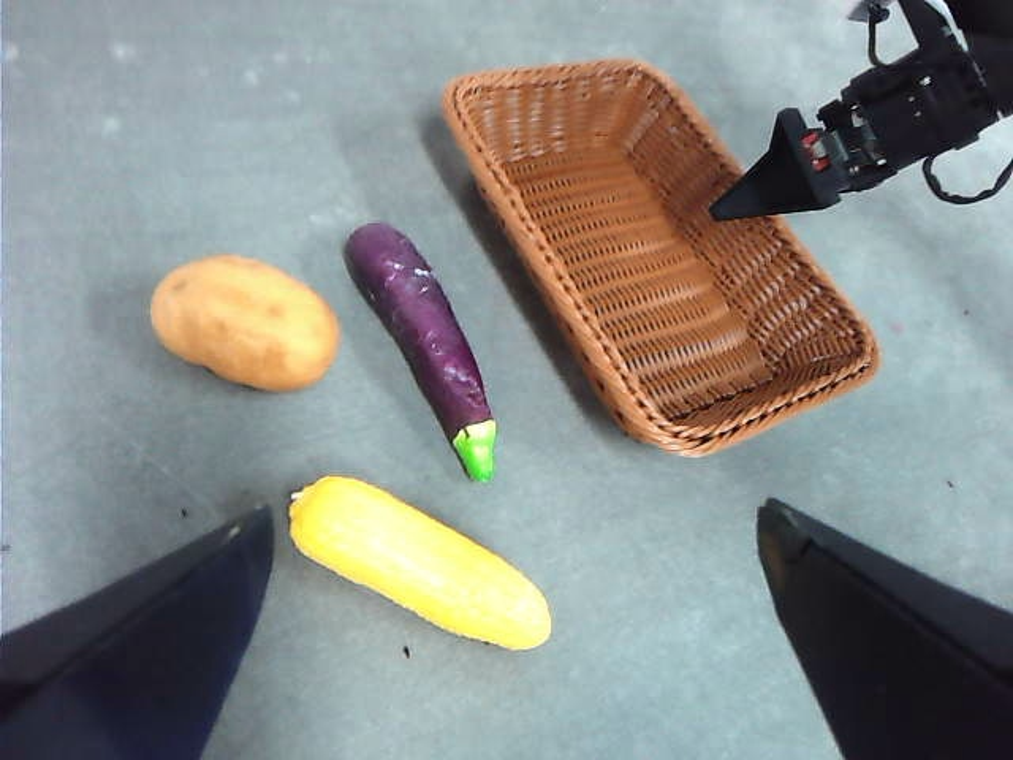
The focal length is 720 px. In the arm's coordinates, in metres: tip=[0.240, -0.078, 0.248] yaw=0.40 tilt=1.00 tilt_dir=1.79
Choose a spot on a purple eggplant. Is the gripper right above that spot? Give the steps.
Purple eggplant: at (388, 269)
Where the gripper would land: (379, 741)
Error right in the picture ≈ -0.026 m
Error up in the picture ≈ 0.235 m
Picture right, in the arm's axes = (cos(yaw), sin(yaw)) = (cos(0.40), sin(0.40)) = (0.921, 0.389)
Picture up, in the arm's axes = (-sin(yaw), cos(yaw)) = (-0.389, 0.921)
Move = error right · picture right + error up · picture up = -0.026 · (0.921, 0.389) + 0.235 · (-0.389, 0.921) = (-0.115, 0.206) m
Goal = tip + move = (0.240, -0.078) + (-0.115, 0.206) = (0.125, 0.128) m
Distance to move = √((-0.115)² + 0.206²) = 0.236 m
Lined up (within 0.02 m)? 0.236 ≥ 0.02, so no
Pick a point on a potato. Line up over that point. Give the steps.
Potato: at (230, 315)
Where the gripper would land: (379, 741)
Error right in the picture ≈ -0.097 m
Error up in the picture ≈ 0.171 m
Picture right, in the arm's axes = (cos(yaw), sin(yaw)) = (cos(0.40), sin(0.40)) = (0.921, 0.389)
Picture up, in the arm's axes = (-sin(yaw), cos(yaw)) = (-0.389, 0.921)
Move = error right · picture right + error up · picture up = -0.097 · (0.921, 0.389) + 0.171 · (-0.389, 0.921) = (-0.156, 0.120) m
Goal = tip + move = (0.240, -0.078) + (-0.156, 0.120) = (0.084, 0.042) m
Distance to move = √((-0.156)² + 0.120²) = 0.197 m
Already lined up (within 0.02 m)? 0.197 ≥ 0.02, so no
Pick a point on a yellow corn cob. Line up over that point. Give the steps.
Yellow corn cob: at (353, 529)
Where the gripper would land: (379, 741)
Error right in the picture ≈ -0.025 m
Error up in the picture ≈ 0.077 m
Picture right, in the arm's axes = (cos(yaw), sin(yaw)) = (cos(0.40), sin(0.40)) = (0.921, 0.389)
Picture up, in the arm's axes = (-sin(yaw), cos(yaw)) = (-0.389, 0.921)
Move = error right · picture right + error up · picture up = -0.025 · (0.921, 0.389) + 0.077 · (-0.389, 0.921) = (-0.053, 0.061) m
Goal = tip + move = (0.240, -0.078) + (-0.053, 0.061) = (0.187, -0.017) m
Distance to move = √((-0.053)² + 0.061²) = 0.081 m
Already lined up (within 0.02 m)? 0.081 ≥ 0.02, so no
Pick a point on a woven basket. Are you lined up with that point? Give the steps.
Woven basket: at (708, 331)
Where the gripper would land: (379, 741)
Error right in the picture ≈ 0.198 m
Error up in the picture ≈ 0.262 m
Picture right, in the arm's axes = (cos(yaw), sin(yaw)) = (cos(0.40), sin(0.40)) = (0.921, 0.389)
Picture up, in the arm's axes = (-sin(yaw), cos(yaw)) = (-0.389, 0.921)
Move = error right · picture right + error up · picture up = 0.198 · (0.921, 0.389) + 0.262 · (-0.389, 0.921) = (0.080, 0.318) m
Goal = tip + move = (0.240, -0.078) + (0.080, 0.318) = (0.320, 0.240) m
Distance to move = √(0.080² + 0.318²) = 0.328 m
Lined up (within 0.02 m)? 0.328 ≥ 0.02, so no
